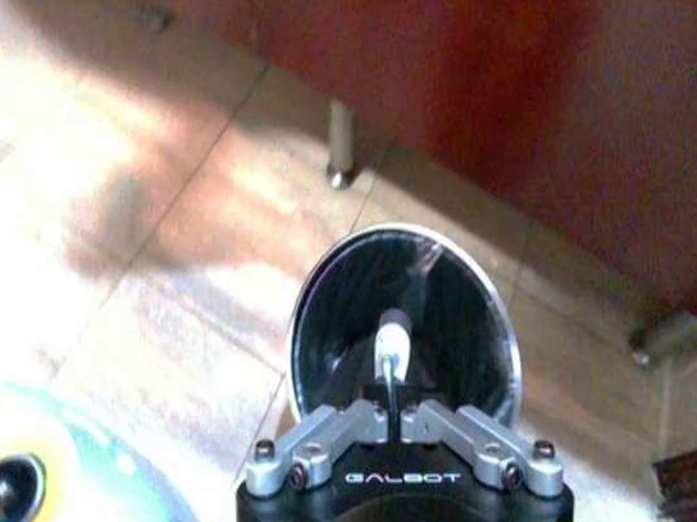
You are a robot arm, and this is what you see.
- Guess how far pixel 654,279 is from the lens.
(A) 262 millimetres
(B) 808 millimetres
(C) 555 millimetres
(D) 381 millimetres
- (C) 555 millimetres
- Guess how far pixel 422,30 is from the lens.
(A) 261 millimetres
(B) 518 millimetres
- (B) 518 millimetres
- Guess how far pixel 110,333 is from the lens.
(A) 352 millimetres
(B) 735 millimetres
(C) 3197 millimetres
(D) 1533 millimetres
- (B) 735 millimetres
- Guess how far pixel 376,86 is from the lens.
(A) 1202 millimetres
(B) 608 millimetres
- (B) 608 millimetres
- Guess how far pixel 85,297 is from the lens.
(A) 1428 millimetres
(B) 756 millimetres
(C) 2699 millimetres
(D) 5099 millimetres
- (B) 756 millimetres
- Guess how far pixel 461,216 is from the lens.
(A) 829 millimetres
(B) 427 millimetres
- (A) 829 millimetres
